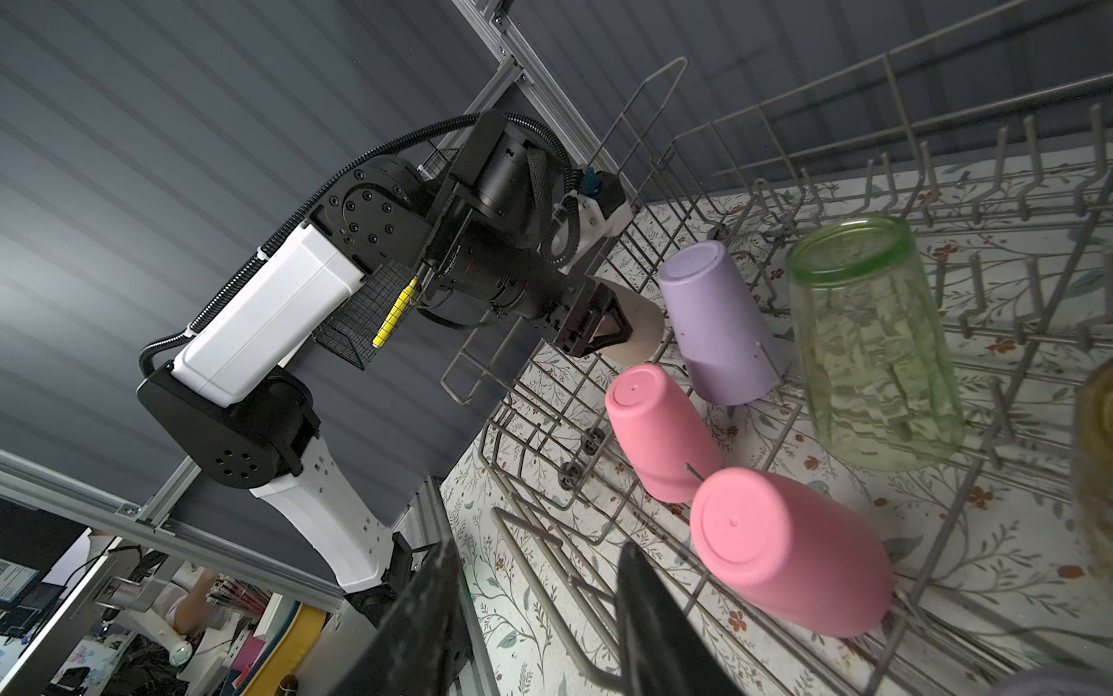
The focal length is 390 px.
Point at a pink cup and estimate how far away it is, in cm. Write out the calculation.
Pixel: (790, 547)
Opposite edges: (761, 608), (821, 495)
Size in the image = sqrt((821 - 761)^2 + (608 - 495)^2) = 128 px
Real size: about 6.7 cm
Depth = focal length * real size / size in the image = 390 * 6.7 / 128 = 20.4 cm
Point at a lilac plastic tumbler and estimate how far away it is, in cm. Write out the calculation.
Pixel: (720, 327)
Opposite edges: (675, 254), (754, 398)
Size in the image = sqrt((754 - 675)^2 + (398 - 254)^2) = 164 px
Real size: about 14.0 cm
Depth = focal length * real size / size in the image = 390 * 14.0 / 164 = 33.3 cm
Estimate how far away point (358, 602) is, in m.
0.48
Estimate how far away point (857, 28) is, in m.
0.39
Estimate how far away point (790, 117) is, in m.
0.51
